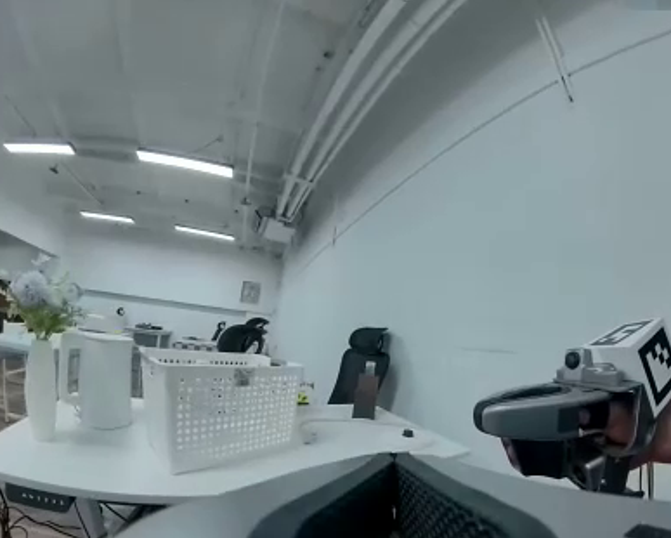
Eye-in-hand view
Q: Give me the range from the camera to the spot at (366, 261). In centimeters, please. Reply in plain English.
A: Along the camera's viewing axis, the spot at (366, 261) is 212.1 cm out.
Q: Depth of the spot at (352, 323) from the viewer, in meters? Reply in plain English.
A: From where the picture was taken, the spot at (352, 323) is about 2.123 m away.
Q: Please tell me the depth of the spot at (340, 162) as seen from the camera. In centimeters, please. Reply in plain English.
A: The range from the camera to the spot at (340, 162) is 365.0 cm.
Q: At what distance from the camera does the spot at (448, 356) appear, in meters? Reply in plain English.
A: The range from the camera to the spot at (448, 356) is 1.055 m.
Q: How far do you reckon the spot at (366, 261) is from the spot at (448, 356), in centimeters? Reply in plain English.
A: The direct distance between the spot at (366, 261) and the spot at (448, 356) works out to 118.6 cm.
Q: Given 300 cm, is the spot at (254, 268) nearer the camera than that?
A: nope
